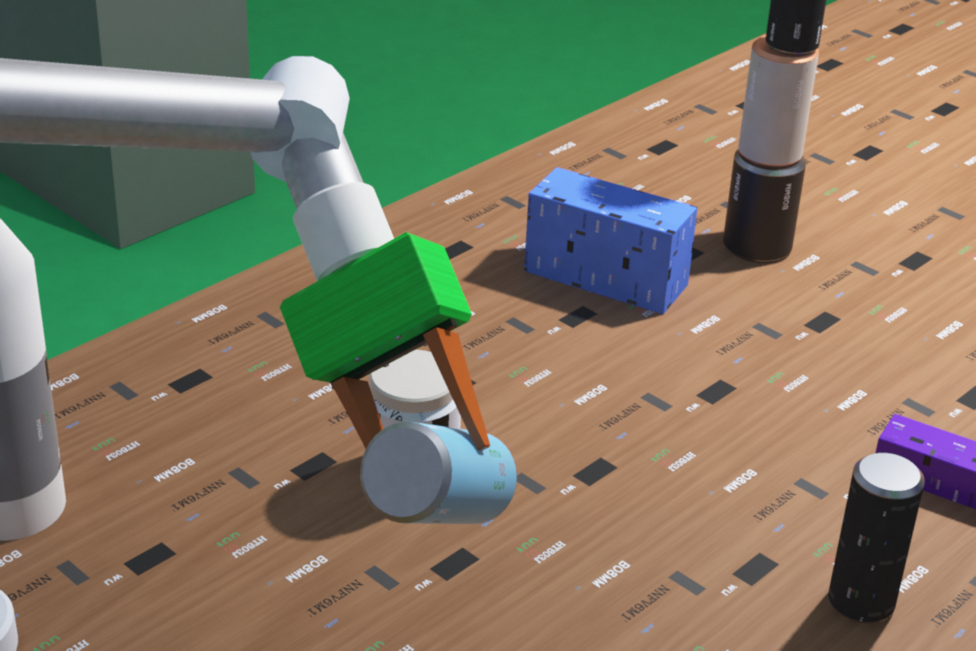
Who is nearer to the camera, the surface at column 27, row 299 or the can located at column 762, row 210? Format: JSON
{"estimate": "surface at column 27, row 299"}
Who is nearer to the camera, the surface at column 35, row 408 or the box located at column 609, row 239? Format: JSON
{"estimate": "surface at column 35, row 408"}
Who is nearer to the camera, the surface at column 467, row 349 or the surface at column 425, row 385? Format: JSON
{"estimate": "surface at column 425, row 385"}
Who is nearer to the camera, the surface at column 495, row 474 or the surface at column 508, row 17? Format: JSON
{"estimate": "surface at column 495, row 474"}
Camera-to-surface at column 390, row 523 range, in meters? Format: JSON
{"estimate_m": 1.38}
